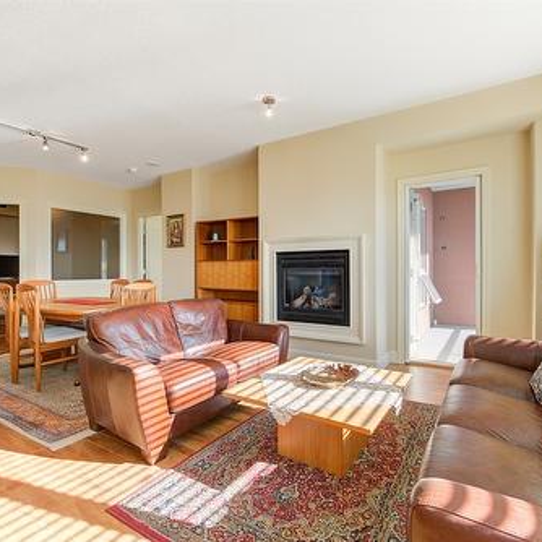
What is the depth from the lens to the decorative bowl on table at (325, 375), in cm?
217.1
